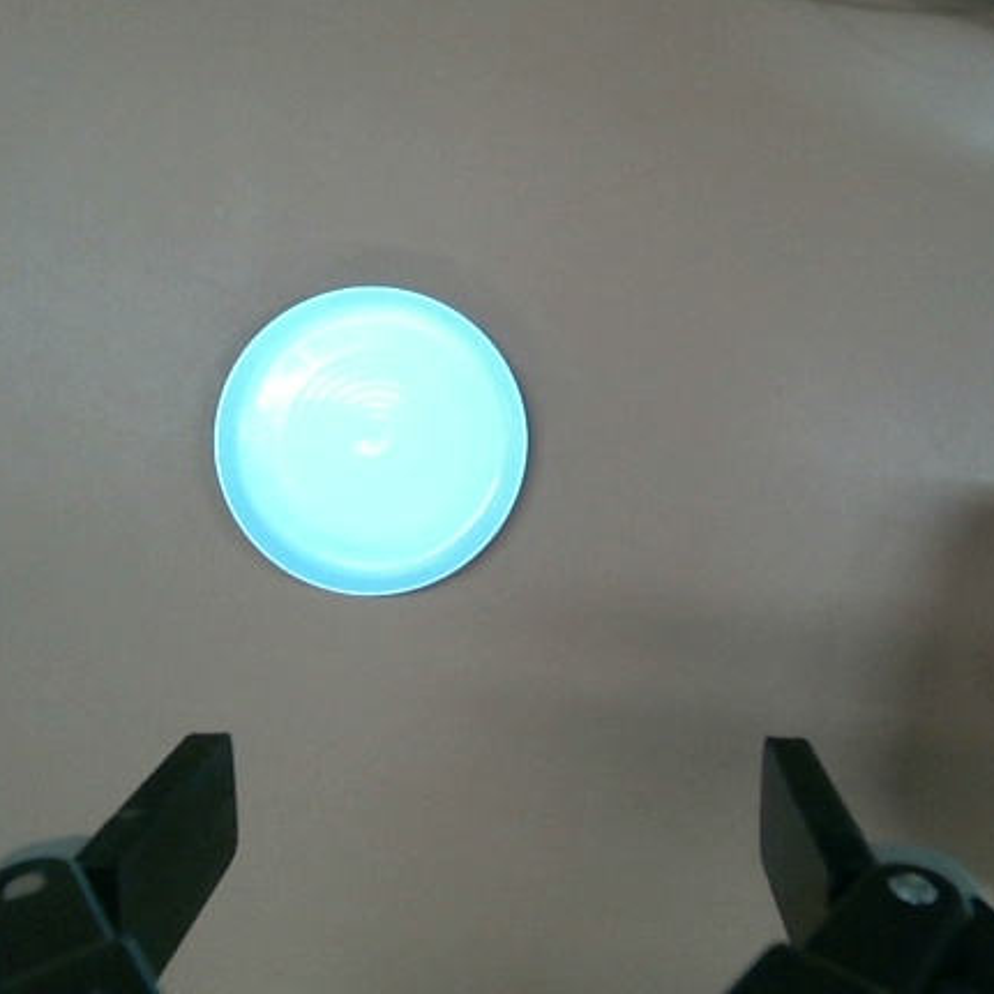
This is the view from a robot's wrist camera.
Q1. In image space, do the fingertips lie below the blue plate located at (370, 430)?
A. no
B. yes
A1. B. yes

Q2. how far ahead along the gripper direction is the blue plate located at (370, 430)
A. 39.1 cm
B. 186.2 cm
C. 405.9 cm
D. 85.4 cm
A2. A. 39.1 cm

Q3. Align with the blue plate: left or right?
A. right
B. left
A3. B. left

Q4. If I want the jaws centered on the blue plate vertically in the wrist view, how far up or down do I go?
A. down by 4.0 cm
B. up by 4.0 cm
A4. B. up by 4.0 cm

